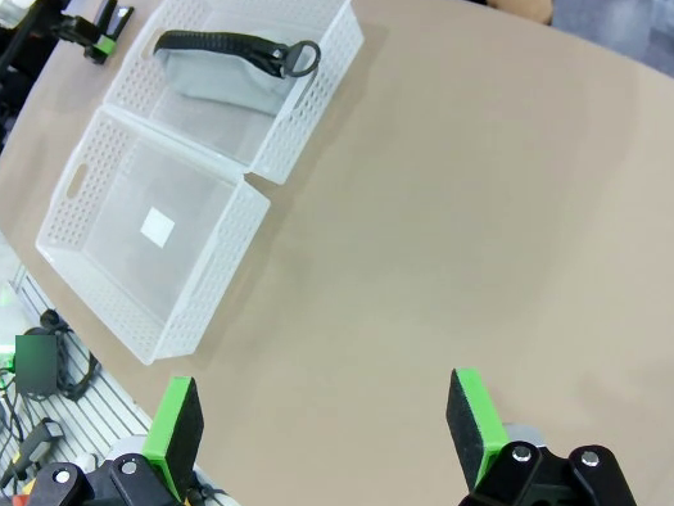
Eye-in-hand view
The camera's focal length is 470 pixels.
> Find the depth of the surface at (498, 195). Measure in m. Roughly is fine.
0.40 m.
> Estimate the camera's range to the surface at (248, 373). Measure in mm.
469 mm.
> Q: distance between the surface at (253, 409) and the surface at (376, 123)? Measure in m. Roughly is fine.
0.32 m.
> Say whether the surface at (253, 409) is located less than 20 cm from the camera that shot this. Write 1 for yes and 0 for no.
0
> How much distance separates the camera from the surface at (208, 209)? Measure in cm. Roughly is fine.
53 cm.
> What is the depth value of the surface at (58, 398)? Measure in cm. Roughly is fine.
77 cm.
